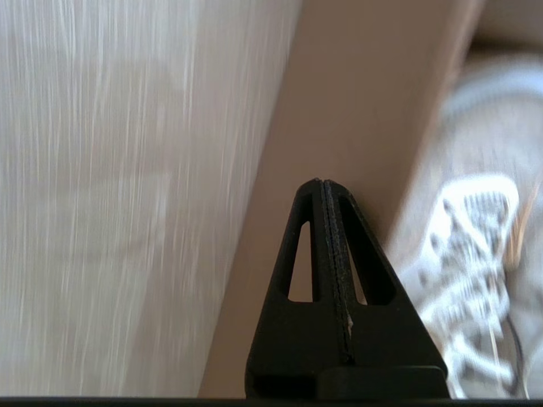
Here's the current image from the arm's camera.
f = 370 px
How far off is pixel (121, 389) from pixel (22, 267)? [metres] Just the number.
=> 0.110
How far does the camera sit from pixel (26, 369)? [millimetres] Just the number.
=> 235
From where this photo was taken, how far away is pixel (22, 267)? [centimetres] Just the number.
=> 21.4
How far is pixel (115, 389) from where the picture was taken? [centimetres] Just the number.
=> 25.7
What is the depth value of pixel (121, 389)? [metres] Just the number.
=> 0.259
